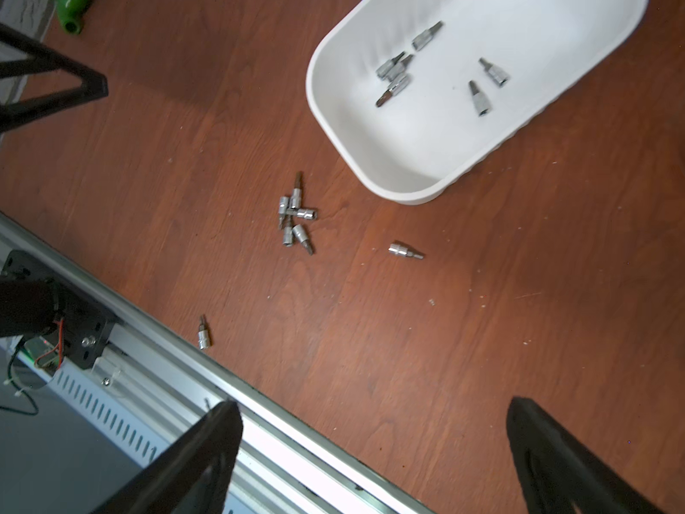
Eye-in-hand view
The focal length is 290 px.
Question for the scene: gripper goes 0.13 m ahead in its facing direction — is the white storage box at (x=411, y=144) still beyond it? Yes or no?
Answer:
Yes
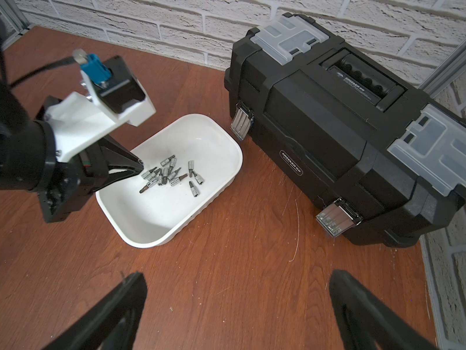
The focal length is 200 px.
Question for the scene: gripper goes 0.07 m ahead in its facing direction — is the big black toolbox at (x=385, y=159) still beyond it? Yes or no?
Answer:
Yes
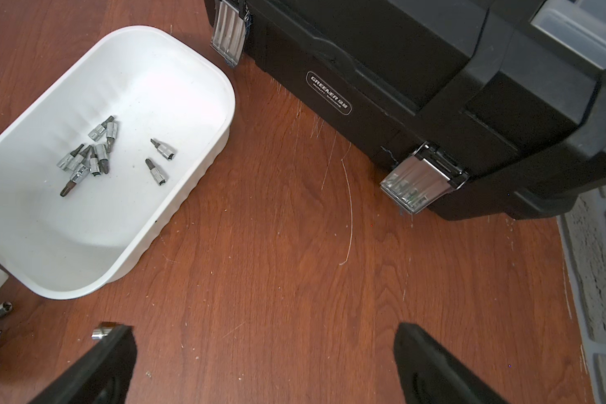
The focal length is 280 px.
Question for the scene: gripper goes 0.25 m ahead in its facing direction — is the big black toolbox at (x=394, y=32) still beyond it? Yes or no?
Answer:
No
